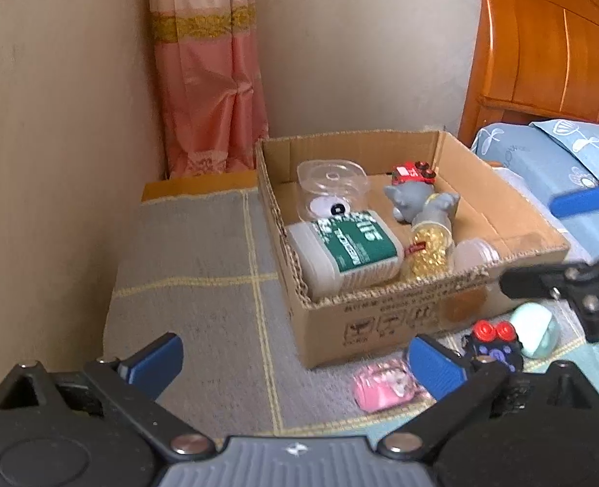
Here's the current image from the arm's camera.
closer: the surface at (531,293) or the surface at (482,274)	The surface at (531,293).
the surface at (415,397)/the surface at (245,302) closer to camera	The surface at (415,397).
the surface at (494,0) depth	771 mm.
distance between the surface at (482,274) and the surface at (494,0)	1017 mm.
